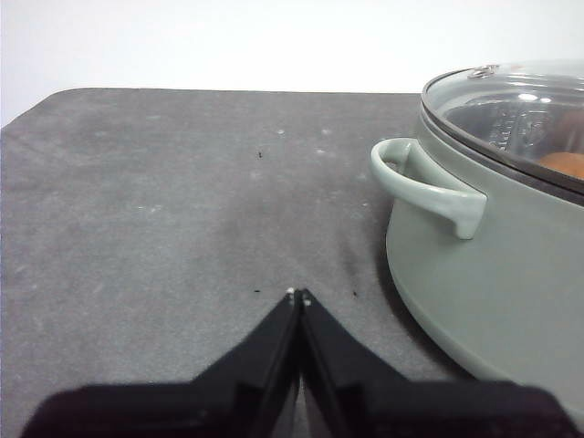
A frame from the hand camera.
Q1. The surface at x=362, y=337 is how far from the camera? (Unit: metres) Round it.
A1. Around 0.28 meters.

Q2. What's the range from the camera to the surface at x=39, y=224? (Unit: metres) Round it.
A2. I'd estimate 0.38 meters.

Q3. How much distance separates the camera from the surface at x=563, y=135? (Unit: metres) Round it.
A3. The surface at x=563, y=135 sits about 0.33 meters away.

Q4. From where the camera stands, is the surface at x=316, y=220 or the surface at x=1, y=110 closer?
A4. It's the surface at x=316, y=220.

